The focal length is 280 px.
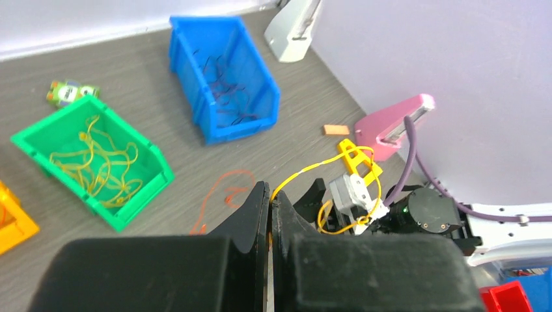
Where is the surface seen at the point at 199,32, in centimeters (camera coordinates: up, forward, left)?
(25.6, 57.5, 15.7)

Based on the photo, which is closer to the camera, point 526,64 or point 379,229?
point 379,229

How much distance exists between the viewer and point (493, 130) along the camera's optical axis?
0.67 meters

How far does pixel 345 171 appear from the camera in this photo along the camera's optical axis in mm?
693

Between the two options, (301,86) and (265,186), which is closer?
(265,186)

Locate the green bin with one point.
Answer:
(163,172)

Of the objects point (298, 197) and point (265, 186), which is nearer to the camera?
point (265, 186)

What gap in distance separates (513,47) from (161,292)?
2.586 ft

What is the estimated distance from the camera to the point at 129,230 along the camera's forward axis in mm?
445

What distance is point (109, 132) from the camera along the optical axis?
46.8 cm

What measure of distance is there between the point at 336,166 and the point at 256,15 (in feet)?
1.64

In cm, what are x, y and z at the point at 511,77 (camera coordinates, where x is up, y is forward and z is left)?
(17.3, 60.5, -51.3)

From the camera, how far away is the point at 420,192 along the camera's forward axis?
343 millimetres

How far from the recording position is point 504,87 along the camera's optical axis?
62.1 centimetres

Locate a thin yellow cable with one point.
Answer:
(312, 168)

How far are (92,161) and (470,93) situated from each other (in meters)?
0.82

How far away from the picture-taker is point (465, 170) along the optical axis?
0.76 meters

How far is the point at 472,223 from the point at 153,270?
1.494 ft

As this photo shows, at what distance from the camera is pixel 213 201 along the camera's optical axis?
1.716ft
